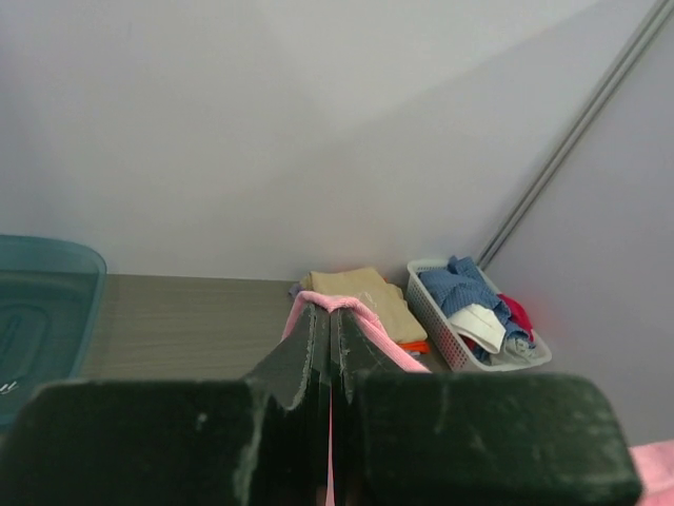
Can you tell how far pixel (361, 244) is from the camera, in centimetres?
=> 100.5 cm.
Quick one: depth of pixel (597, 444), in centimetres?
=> 3.1 cm.
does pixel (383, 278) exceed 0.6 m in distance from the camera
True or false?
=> True.
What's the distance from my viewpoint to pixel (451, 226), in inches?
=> 41.9 in.
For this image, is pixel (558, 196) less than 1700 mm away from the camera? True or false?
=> True.
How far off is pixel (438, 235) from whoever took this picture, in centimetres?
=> 107.2 cm.
